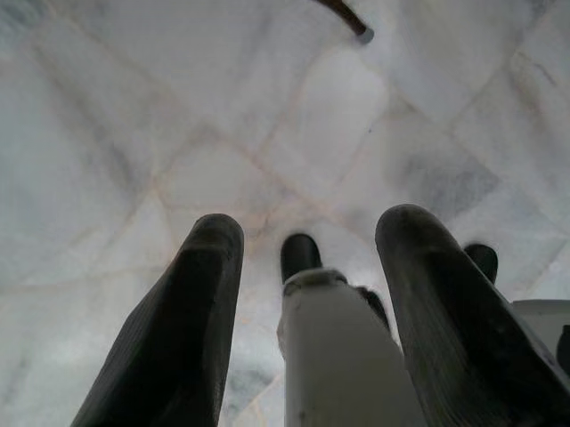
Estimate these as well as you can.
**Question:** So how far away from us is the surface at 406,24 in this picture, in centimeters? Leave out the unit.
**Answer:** 62.5

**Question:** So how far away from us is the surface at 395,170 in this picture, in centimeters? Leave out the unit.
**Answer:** 63.6

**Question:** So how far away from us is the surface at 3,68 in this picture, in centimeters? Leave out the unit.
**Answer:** 58.4

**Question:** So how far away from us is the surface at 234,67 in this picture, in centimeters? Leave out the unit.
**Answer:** 60.8

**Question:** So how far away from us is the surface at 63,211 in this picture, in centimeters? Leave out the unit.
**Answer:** 60.4

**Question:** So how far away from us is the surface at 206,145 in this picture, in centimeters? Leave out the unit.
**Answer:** 61.3

